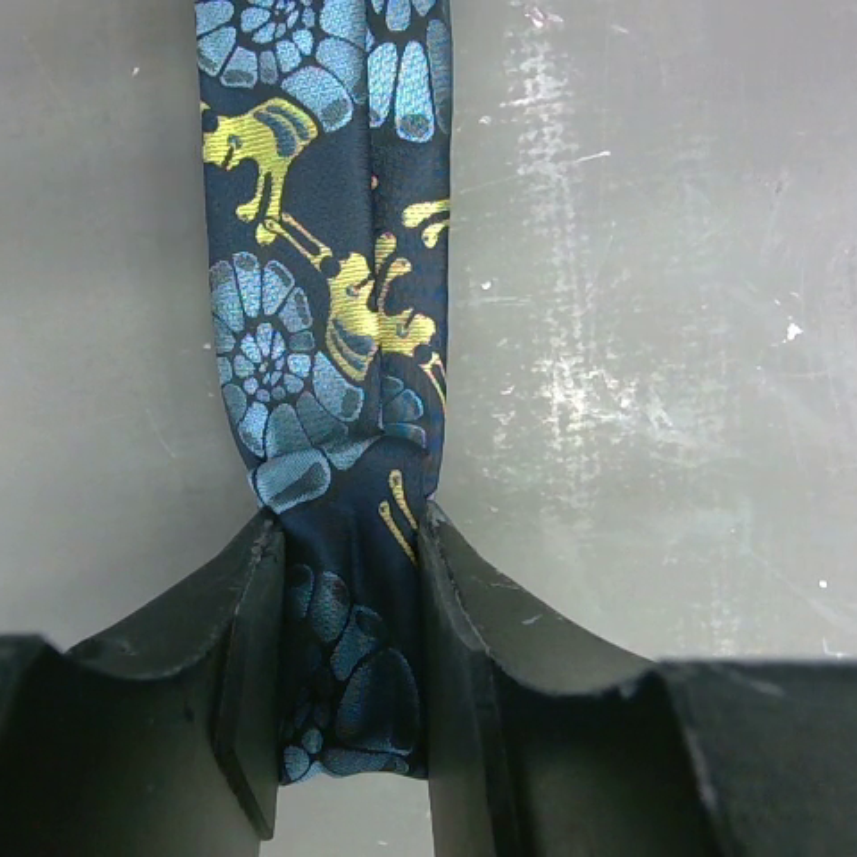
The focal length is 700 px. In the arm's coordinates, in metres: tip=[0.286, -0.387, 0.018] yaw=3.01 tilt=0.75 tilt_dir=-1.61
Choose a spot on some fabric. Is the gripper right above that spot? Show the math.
Fabric: pixel (325, 93)
Going straight down, the gripper lands at: (352, 519)
Gap right in the picture ≈ -0.003 m
Gap up in the picture ≈ 0.082 m
Picture right, in the arm's axes = (cos(yaw), sin(yaw)) = (cos(3.01), sin(3.01)) = (-0.991, 0.131)
Picture up, in the arm's axes = (-sin(yaw), cos(yaw)) = (-0.131, -0.991)
Move = gap right * picture right + gap up * picture up = -0.003 * (-0.991, 0.131) + 0.082 * (-0.131, -0.991) = (-0.008, -0.082) m
New position = tip + move = (0.286, -0.387) + (-0.008, -0.082) = (0.278, -0.469) m
Distance to move = sqrt((-0.008)^2 + (-0.082)^2) = 0.082 m
Lined up (within 0.02 m)? 0.082 >= 0.02, so no
